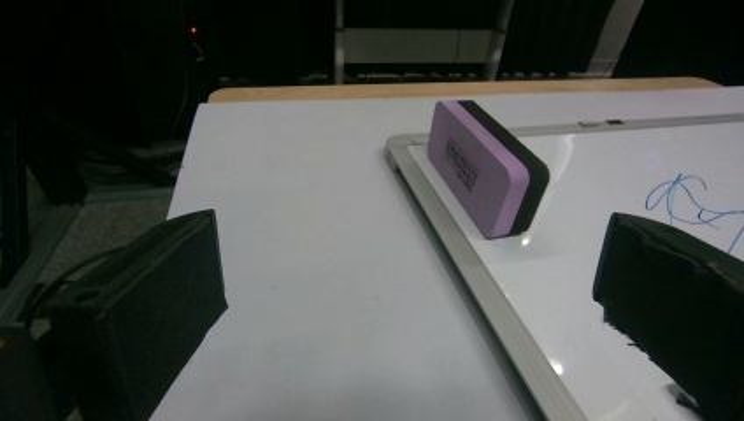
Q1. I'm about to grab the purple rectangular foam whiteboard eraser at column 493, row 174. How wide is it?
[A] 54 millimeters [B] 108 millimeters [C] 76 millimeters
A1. A

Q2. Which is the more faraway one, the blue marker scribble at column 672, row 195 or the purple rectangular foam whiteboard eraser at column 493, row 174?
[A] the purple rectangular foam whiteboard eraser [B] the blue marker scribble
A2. B

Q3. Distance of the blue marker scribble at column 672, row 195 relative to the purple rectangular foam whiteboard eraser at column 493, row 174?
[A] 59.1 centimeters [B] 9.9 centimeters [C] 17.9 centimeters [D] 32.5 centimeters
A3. C

